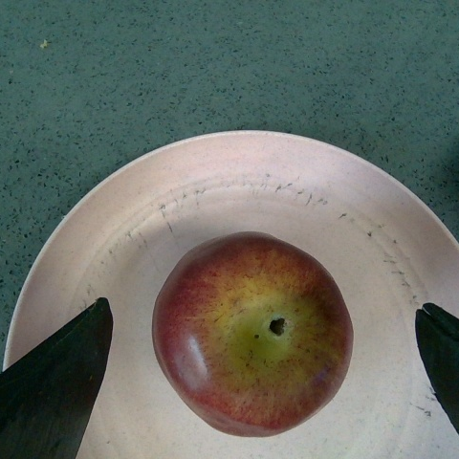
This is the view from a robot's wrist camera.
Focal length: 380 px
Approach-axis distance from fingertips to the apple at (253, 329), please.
1.5 centimetres
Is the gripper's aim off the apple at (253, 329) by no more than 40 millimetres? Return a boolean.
true
